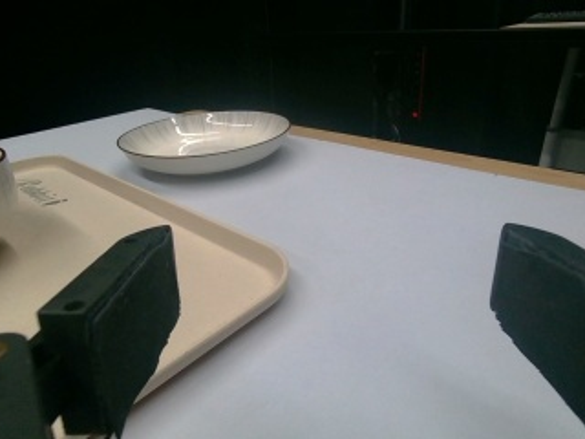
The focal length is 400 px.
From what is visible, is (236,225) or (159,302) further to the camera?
(236,225)

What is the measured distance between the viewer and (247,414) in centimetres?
15.3

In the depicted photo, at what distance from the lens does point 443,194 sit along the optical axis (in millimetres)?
321

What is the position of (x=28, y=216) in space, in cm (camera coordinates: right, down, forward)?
(-21.2, -0.2, 32.0)

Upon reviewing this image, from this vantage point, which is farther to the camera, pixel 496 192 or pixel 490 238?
pixel 496 192

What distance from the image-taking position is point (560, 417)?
14.3 centimetres

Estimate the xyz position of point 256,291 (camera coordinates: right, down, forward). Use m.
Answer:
(-0.019, 0.039, 0.216)

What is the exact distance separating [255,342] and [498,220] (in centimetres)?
19.7

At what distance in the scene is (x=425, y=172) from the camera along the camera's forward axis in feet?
1.202

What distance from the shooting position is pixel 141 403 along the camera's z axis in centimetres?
15.9

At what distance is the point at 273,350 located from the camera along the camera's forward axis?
18.2cm

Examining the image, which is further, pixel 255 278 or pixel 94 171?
pixel 94 171

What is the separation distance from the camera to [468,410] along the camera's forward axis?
14.9 cm

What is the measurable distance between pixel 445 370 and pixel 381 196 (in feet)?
0.587

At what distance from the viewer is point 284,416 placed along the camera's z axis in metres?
0.151

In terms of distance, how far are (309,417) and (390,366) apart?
4.2cm

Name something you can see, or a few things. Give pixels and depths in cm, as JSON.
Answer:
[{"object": "plate", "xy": [207, 138], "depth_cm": 48.2}]

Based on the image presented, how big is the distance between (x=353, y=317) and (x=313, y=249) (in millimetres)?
68
